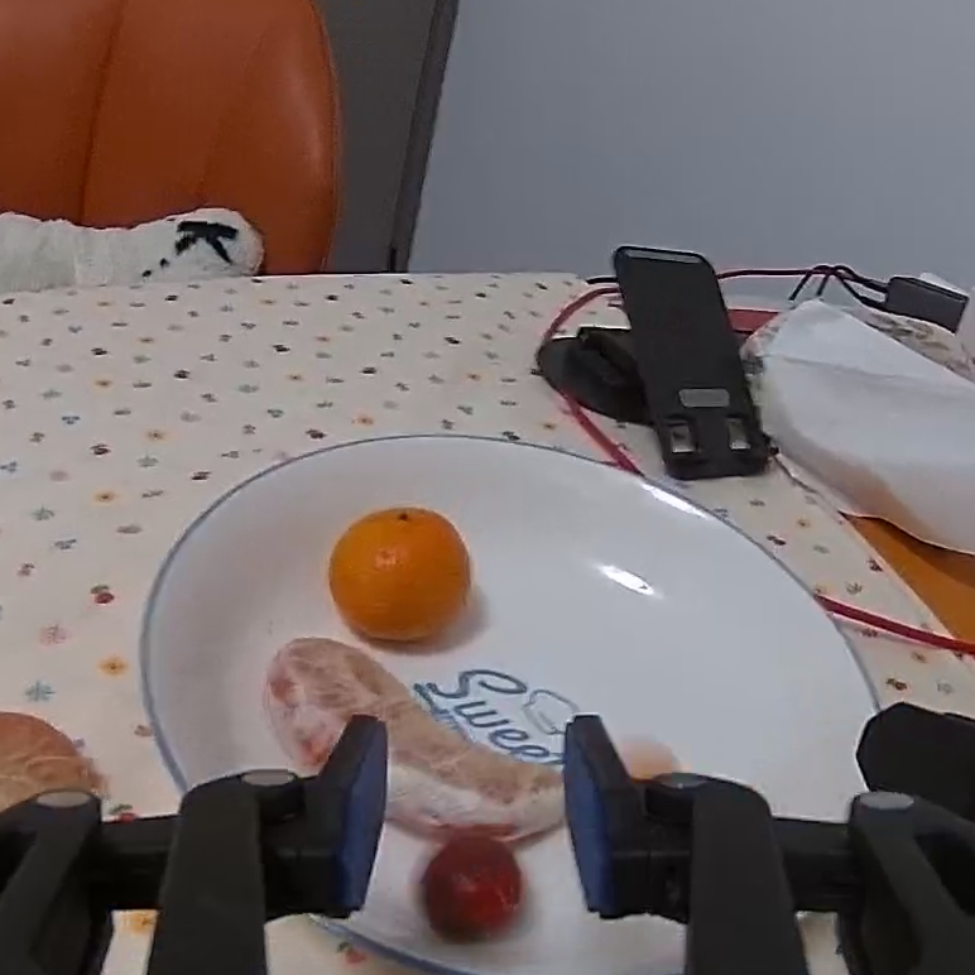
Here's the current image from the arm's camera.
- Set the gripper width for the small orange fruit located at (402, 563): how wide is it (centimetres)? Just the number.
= 4.2
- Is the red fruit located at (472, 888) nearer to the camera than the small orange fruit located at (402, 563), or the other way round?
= red fruit
